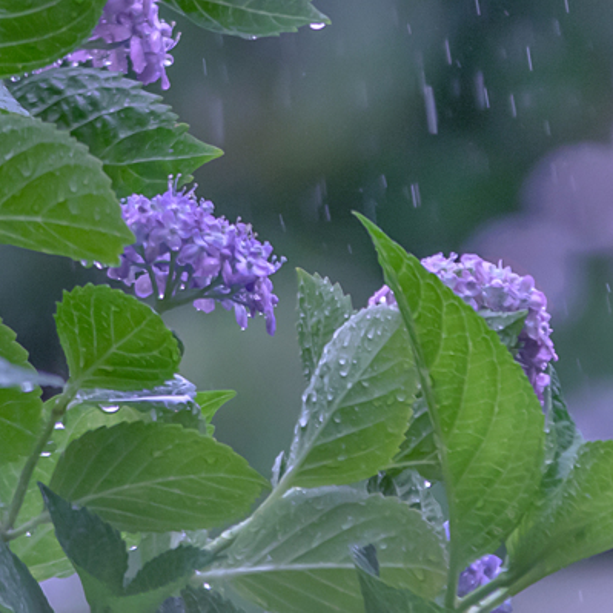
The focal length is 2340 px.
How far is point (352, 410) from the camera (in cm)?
105.3
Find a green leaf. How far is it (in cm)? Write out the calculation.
Location: (470, 406)
Edges: (372, 223), (504, 538)
Size in pixels = sqrt((504 - 372)^2 + (538 - 223)^2) = 342 px
Real size ≈ 14.9 cm
Depth = focal length * real size / size in pixels = 2340 * 14.9 / 342 = 101.9 cm
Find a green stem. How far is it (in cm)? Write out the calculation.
Location: (36, 455)
Edges: (3, 532), (66, 389)
Size in pixels = sqrt((66 - 3)^2 + (532 - 389)^2) = 156 px
Real size ≈ 6.8 cm
Depth = focal length * real size / size in pixels = 2340 * 6.8 / 156 = 102.0 cm
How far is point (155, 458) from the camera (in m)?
0.981
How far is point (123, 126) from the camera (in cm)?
107.5
